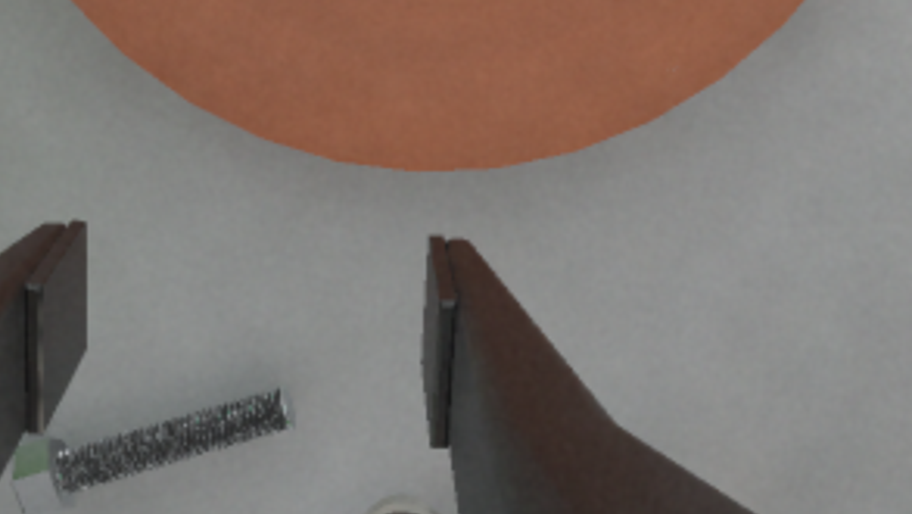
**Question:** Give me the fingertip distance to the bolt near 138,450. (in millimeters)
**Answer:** 214 millimetres

